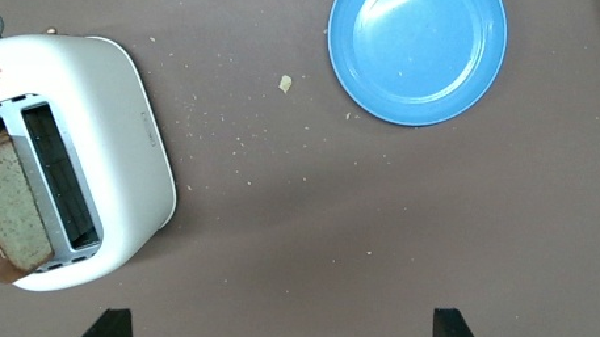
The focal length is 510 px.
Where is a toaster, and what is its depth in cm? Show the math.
Position in the image: (68, 99)
Edge pixels: (15, 36), (102, 275)
Span in the image = √((102 − 15)² + (275 − 36)²) = 254 px
True span ≈ 21.6 cm
Depth = focal length × true span ÷ span in the image = 510 × 21.6 ÷ 254 = 43.4 cm
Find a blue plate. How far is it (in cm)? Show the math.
Position in the image: (419, 29)
Edge pixels: (328, 34), (506, 34)
Span in the image = 506 − 328 = 178 px
True span ≈ 19.8 cm
Depth = focal length × true span ÷ span in the image = 510 × 19.8 ÷ 178 = 56.7 cm
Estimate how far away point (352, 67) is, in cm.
57.3
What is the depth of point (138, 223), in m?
0.462
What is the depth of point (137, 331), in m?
0.618
